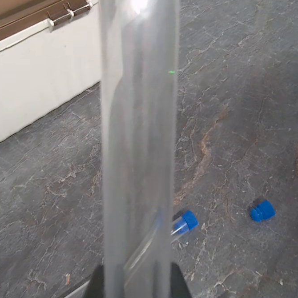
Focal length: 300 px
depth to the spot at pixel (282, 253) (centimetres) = 30.0
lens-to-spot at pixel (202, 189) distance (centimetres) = 34.1
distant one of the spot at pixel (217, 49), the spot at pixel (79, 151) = spot at pixel (217, 49)
